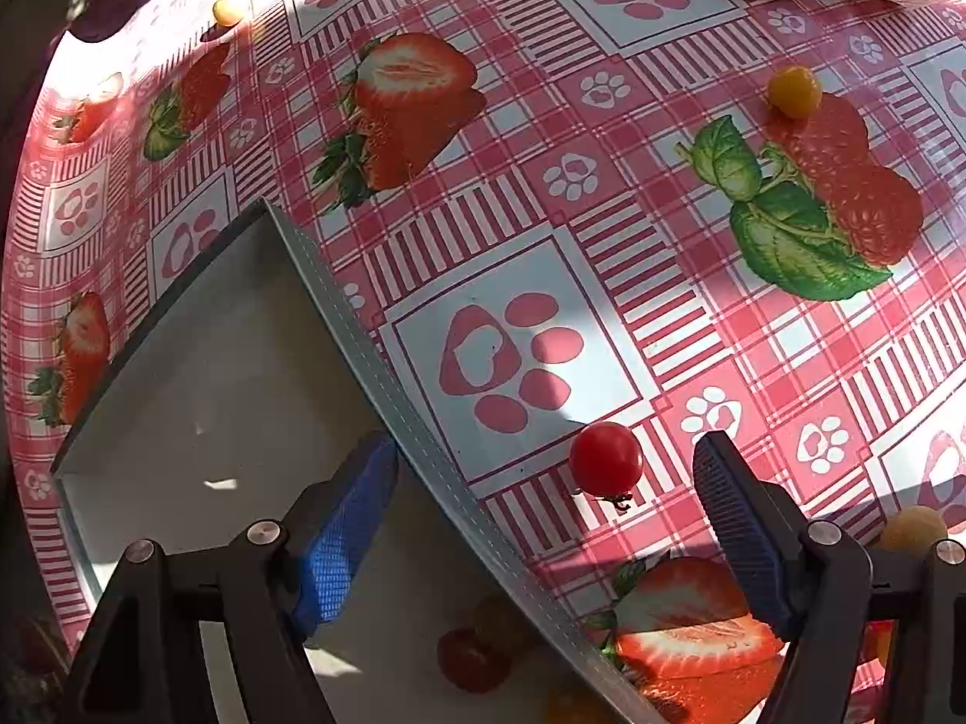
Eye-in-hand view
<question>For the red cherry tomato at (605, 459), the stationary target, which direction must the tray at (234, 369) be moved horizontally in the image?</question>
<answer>right</answer>
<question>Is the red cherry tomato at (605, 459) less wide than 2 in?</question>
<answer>yes</answer>
